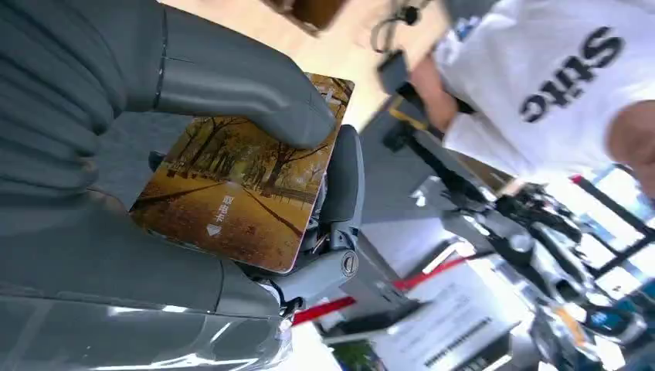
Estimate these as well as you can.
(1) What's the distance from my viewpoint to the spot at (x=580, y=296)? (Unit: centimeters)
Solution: 155.8 cm
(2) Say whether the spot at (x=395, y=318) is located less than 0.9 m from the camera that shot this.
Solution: No
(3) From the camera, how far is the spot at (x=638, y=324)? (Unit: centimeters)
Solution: 164.4 cm
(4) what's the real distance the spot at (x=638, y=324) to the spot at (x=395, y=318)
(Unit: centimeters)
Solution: 135.3 cm
